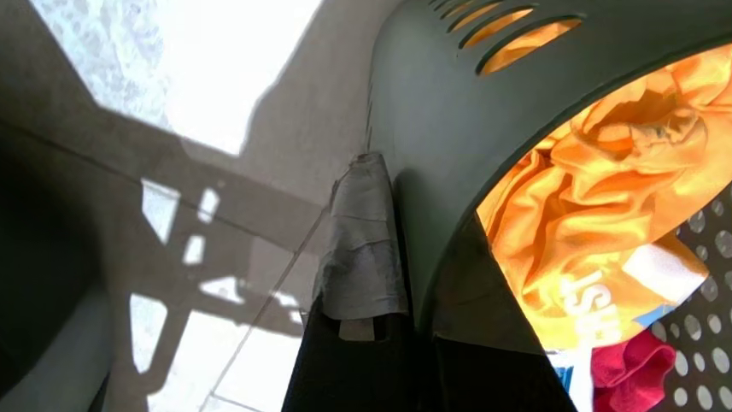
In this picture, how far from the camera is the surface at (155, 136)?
42.7 cm

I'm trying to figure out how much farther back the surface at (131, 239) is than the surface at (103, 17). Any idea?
10.0 cm

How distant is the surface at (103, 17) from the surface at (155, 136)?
9.4 cm

